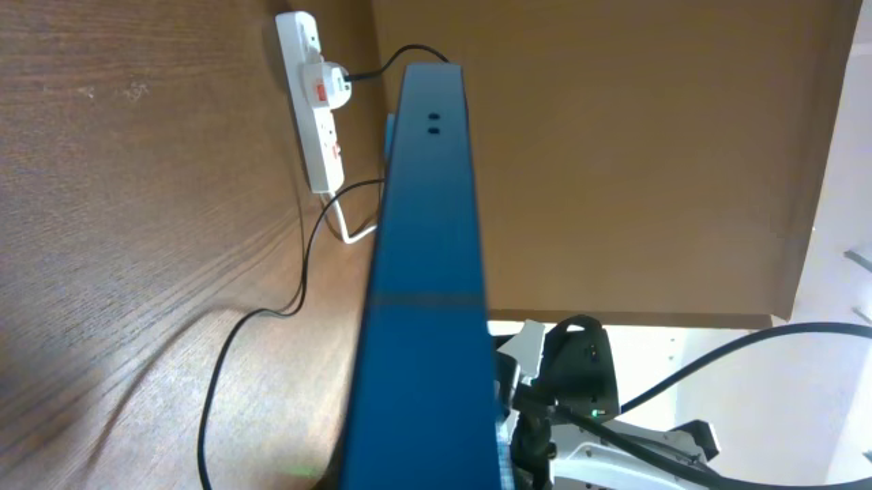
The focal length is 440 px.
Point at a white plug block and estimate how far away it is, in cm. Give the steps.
Pixel: (309, 72)
Endpoints: (293, 105), (350, 94)
Span in the image = √((350 - 293)² + (105 - 94)²) = 58 px
True span ≈ 6.6 cm
Distance from the camera = focal length · true span / span in the image = 440 · 6.6 / 58 = 50.1 cm
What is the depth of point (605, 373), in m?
0.277
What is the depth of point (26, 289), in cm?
22.7
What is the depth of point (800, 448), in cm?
208.2
